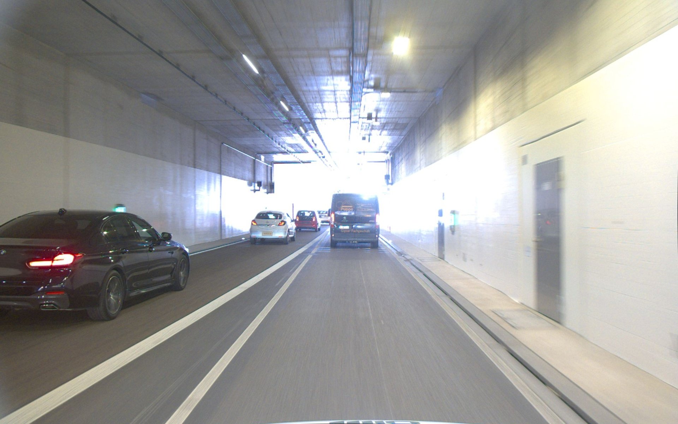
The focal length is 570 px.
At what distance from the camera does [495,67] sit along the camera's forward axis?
11.4 meters

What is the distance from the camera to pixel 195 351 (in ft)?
21.3

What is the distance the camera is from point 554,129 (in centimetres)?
805

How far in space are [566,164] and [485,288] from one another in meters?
4.19

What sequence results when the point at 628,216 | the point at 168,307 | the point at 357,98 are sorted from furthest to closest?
the point at 357,98 > the point at 168,307 > the point at 628,216

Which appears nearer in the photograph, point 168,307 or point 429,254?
point 168,307

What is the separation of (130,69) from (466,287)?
9.85 meters

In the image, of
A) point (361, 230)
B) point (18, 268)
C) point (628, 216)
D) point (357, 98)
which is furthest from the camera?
point (361, 230)

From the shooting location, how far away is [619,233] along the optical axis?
616 centimetres

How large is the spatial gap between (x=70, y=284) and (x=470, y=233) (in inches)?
377

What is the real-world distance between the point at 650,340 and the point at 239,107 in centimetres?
1717

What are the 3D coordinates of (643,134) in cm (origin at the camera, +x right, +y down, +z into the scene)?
(295, -69, 563)

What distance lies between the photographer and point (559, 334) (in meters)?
7.15

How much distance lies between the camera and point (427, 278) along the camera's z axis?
13328 mm

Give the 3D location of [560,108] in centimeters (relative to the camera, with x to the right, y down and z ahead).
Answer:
(298, -132, 787)

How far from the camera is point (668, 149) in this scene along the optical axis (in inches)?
203

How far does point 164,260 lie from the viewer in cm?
954

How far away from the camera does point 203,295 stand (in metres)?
10.6

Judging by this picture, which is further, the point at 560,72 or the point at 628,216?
the point at 560,72

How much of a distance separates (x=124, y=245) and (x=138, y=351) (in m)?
2.57

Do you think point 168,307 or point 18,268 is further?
point 168,307

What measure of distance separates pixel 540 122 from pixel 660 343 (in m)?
4.14

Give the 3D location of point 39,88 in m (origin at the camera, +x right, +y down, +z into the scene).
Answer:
(-6.61, -2.47, 12.34)
